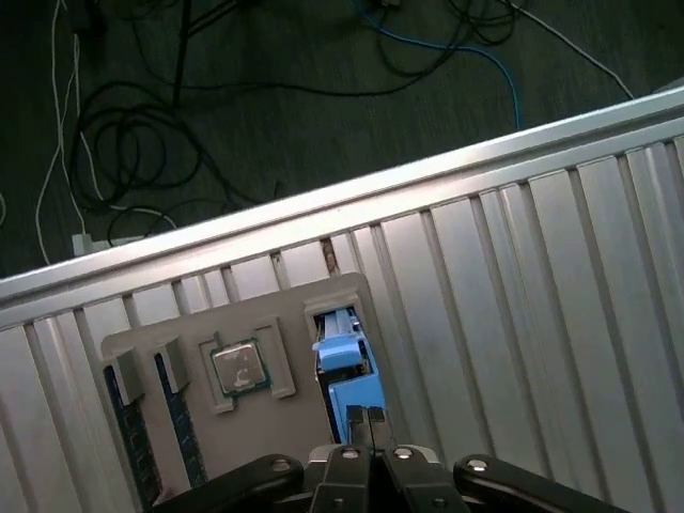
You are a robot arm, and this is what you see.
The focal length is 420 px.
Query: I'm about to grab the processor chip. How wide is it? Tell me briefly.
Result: 3.4 centimetres or so.
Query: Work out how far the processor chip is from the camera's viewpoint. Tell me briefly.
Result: 30.7 centimetres from the camera.
